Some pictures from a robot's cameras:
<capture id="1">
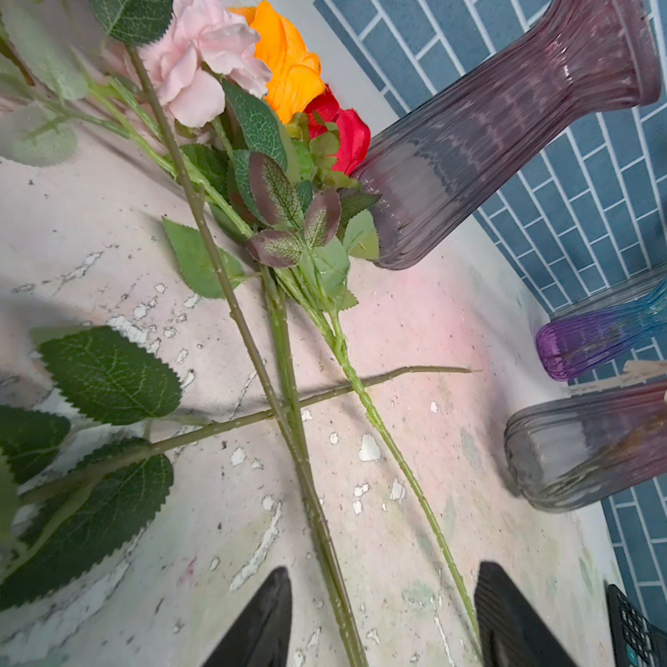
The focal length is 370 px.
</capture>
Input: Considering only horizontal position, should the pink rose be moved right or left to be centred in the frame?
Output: right
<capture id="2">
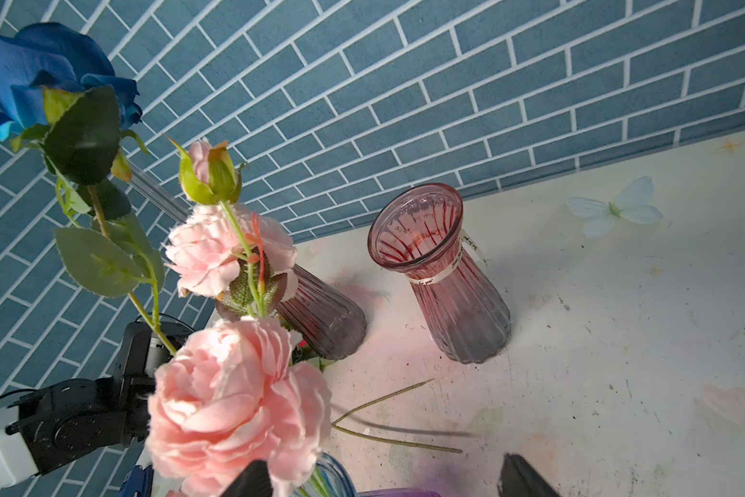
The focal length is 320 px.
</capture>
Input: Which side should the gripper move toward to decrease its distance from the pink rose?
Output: left
